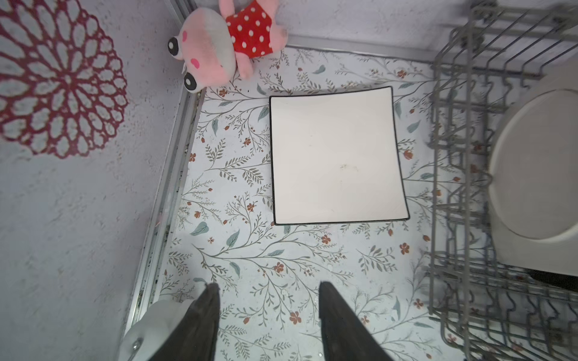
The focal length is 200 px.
### Image-frame direction for moving the dish rack at (504, 316) into line with the gripper: left or right?
left

### relative to the dish rack at (504, 316), is the white square plate at (334, 143) down or up in the photo
up

### Is the pink plush toy to the right of the dish rack at (504, 316) or to the left of it, in the image?
left

### If the gripper wants to line up with the white square plate at (334, 143), which way should it move laterally?
right

### For the pink plush toy to reach the white square plate at (334, 143), which vertical direction in the image does it need to move?
down

